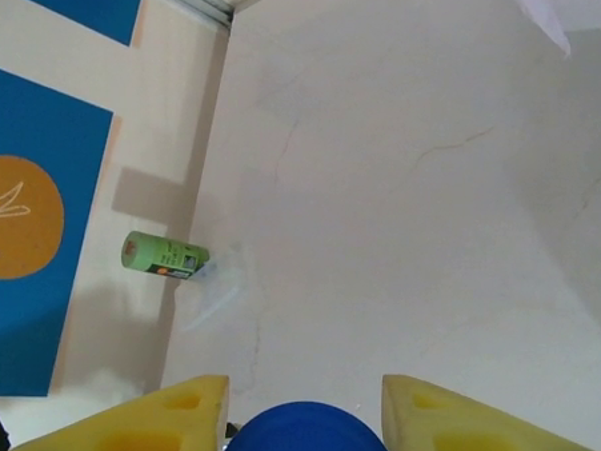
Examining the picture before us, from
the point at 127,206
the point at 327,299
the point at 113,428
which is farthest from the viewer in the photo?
the point at 127,206

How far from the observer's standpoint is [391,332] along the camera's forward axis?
0.48 metres

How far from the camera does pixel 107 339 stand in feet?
2.51

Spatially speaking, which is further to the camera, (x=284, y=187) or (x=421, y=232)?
(x=284, y=187)

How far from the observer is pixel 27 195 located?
2.274ft

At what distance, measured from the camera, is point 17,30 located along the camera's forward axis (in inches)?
27.06

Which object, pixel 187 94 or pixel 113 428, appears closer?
pixel 113 428

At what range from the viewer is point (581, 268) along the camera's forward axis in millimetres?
374

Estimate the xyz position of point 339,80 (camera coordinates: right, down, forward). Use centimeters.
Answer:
(4.6, -17.1, 61.7)

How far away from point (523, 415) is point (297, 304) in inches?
10.35

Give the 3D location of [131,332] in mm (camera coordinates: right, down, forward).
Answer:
(-256, 162, 793)

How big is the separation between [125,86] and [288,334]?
46.8 cm

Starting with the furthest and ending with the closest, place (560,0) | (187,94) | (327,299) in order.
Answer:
(187,94)
(327,299)
(560,0)

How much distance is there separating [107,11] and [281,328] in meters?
0.54

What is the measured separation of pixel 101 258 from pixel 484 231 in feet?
1.81

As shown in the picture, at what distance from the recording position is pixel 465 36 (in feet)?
1.63

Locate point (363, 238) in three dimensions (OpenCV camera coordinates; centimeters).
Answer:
(6.4, 1.3, 53.3)

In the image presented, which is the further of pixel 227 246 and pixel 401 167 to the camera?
pixel 227 246

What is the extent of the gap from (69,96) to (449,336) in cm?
60.6

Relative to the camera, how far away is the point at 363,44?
0.60m

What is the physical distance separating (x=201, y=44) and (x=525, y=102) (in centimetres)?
61.1

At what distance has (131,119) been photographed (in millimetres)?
798

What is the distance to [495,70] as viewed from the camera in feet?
1.53
